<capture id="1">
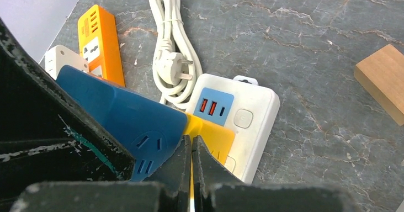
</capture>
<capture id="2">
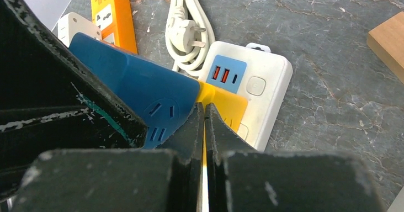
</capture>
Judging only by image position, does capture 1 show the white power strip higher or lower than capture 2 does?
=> Lower
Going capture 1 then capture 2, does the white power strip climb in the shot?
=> Yes
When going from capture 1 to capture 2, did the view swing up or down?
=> Down
